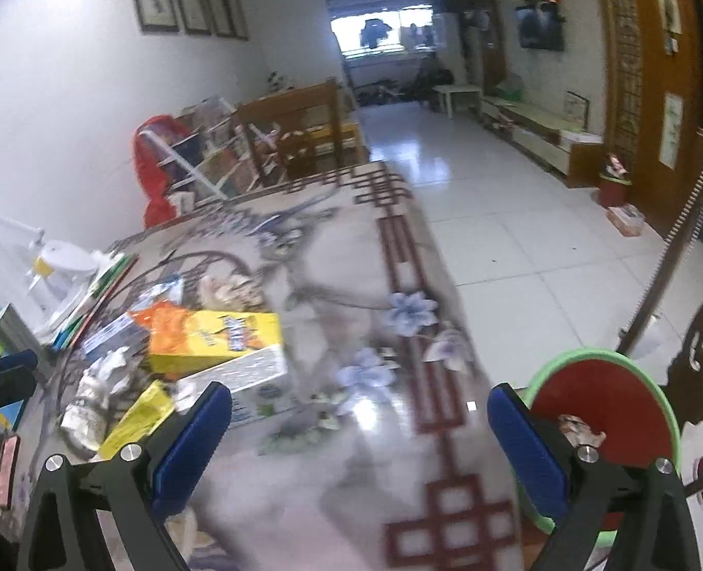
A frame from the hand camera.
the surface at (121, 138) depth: 35 in.
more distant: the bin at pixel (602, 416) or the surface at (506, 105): The surface at (506, 105).
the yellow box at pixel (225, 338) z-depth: 11 in.
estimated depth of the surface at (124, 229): 36 in.
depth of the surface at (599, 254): 53 in.
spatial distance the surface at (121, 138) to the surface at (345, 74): 121 in.
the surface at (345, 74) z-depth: 124 in.
